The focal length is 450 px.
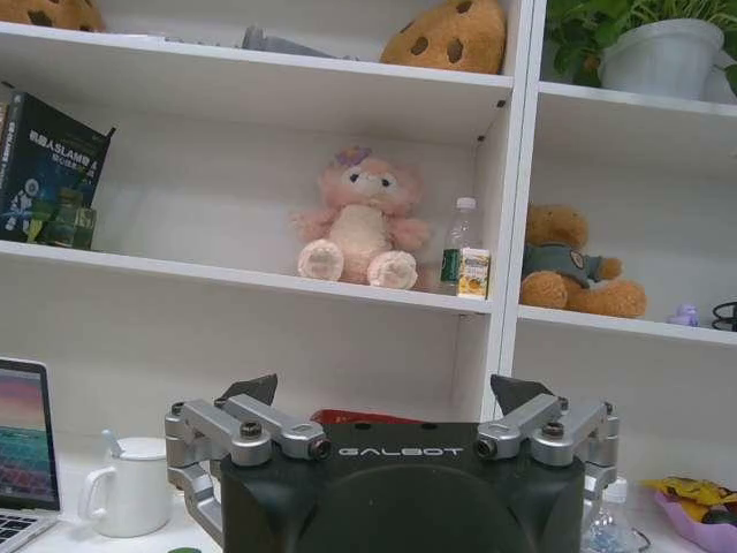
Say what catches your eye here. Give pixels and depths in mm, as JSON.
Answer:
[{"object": "book", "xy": [53, 174], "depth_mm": 827}]

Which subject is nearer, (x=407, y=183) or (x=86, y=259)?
(x=86, y=259)

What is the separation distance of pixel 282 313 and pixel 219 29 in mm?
614

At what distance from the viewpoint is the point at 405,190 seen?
2.729 ft

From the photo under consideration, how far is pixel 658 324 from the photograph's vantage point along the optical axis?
65.3cm

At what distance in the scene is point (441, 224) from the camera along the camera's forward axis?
908 mm

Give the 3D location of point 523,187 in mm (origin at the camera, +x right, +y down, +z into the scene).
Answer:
(240, -139, 675)

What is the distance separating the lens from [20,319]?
0.907 metres

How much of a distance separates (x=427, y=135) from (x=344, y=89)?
0.214m

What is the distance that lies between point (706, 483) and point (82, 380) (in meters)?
1.177

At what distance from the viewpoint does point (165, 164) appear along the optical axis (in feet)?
3.054

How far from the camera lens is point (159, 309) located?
35.57 inches

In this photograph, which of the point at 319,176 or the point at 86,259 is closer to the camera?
the point at 86,259

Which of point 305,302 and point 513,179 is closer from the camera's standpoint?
point 513,179

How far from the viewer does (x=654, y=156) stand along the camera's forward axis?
2.778ft

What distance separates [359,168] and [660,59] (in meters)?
0.509

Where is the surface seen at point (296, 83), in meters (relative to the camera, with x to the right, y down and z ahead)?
(-0.111, -0.326, 0.746)

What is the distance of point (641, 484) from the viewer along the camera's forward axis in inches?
33.41
